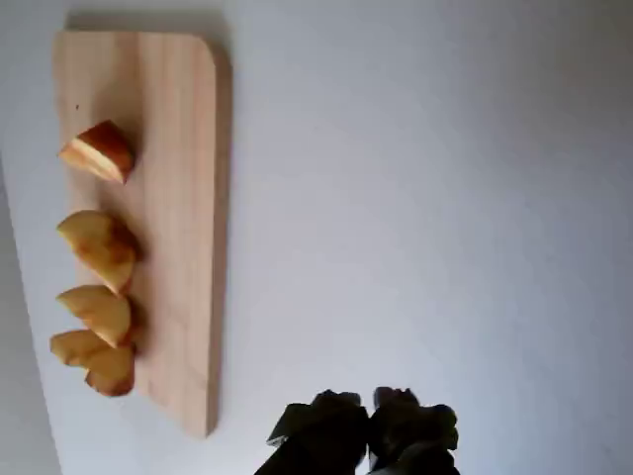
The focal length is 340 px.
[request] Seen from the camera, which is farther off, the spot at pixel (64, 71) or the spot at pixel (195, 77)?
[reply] spot at pixel (64, 71)
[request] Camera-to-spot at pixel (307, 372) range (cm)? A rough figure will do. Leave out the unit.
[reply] 17
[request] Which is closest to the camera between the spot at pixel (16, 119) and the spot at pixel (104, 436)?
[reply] spot at pixel (16, 119)
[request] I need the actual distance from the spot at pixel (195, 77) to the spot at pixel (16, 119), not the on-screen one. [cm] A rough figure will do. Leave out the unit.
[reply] 20
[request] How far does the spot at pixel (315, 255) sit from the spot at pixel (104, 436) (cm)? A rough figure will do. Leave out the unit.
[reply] 33
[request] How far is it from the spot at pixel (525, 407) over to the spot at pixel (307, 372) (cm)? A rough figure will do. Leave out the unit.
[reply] 9
